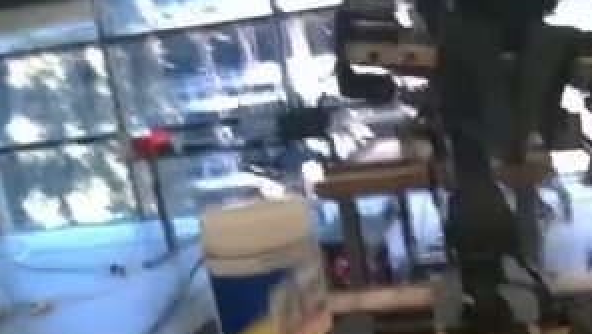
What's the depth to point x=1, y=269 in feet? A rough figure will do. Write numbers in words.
Sixteen feet.

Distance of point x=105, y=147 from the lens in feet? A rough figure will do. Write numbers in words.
Seventeen feet.

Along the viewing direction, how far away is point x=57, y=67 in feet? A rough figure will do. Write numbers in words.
Seventeen feet.

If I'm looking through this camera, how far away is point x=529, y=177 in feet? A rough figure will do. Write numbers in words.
Six feet.

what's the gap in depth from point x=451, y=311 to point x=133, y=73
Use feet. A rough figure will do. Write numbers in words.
Fourteen feet.

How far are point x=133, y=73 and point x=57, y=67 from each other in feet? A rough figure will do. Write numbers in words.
Two feet.

